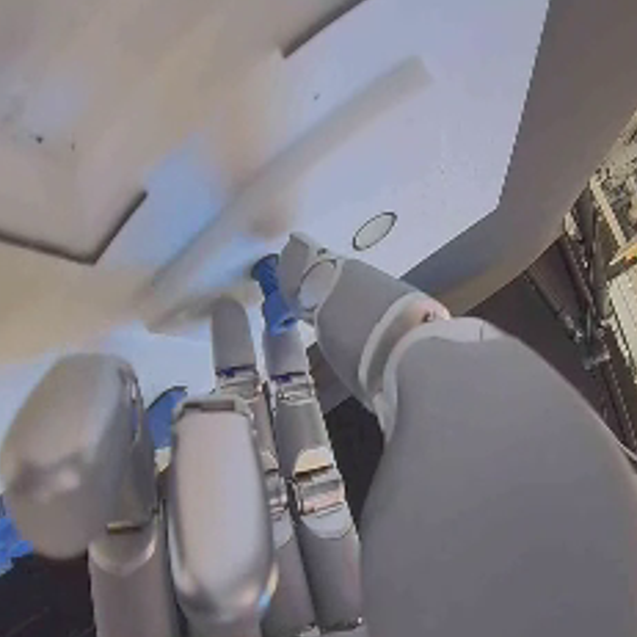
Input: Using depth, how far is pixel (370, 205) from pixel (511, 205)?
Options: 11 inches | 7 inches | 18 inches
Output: 7 inches
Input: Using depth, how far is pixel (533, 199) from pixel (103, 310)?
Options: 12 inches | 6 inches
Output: 12 inches
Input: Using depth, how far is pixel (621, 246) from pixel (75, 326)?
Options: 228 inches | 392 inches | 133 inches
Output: 133 inches
